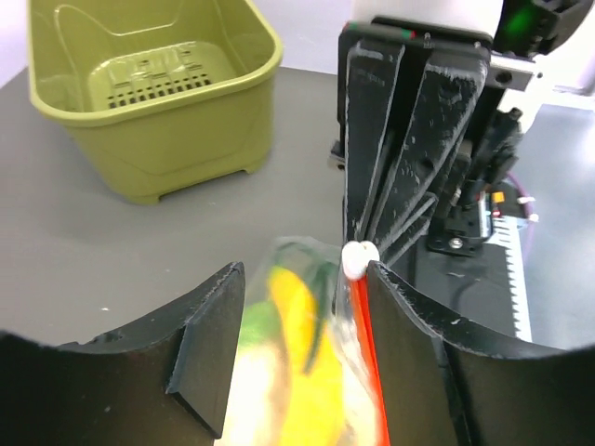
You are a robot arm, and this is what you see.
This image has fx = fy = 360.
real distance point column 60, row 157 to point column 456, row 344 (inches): 24.8
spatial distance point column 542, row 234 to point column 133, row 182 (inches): 20.8
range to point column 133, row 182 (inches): 17.5
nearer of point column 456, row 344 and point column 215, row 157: point column 456, row 344
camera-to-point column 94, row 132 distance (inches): 14.3
